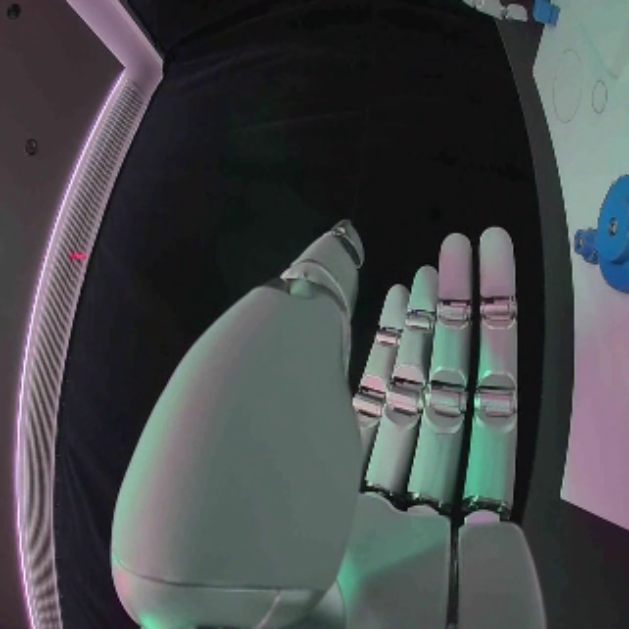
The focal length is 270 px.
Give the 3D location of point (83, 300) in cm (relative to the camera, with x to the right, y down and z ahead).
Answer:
(-94.8, -6.0, 85.2)

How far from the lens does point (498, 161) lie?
1.645 ft

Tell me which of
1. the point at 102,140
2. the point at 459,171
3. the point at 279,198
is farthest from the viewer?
the point at 102,140

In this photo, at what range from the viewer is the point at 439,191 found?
1.752ft

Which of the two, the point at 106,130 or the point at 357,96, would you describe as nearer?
the point at 357,96

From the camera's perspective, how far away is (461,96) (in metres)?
0.565

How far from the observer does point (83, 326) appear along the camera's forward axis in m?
0.819

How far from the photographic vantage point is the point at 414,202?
54.7cm

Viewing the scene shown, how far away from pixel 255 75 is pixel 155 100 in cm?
59.6

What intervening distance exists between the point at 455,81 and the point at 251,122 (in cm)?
60.7

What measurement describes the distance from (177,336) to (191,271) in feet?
0.482

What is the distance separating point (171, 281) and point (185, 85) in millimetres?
783

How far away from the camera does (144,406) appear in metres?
0.654

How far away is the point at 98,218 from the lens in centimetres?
90.6

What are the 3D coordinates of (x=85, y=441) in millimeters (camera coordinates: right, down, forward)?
(-835, 358, 707)

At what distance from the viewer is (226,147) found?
0.756 metres

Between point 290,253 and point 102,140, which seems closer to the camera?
point 290,253

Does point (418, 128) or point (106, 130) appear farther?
point (106, 130)

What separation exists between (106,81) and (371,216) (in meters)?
1.350

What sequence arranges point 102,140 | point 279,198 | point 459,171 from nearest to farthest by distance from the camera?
1. point 459,171
2. point 279,198
3. point 102,140

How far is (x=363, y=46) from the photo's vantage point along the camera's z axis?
70.4 cm

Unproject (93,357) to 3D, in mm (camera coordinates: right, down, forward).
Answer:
(-802, 113, 763)

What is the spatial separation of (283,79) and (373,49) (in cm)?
30.0
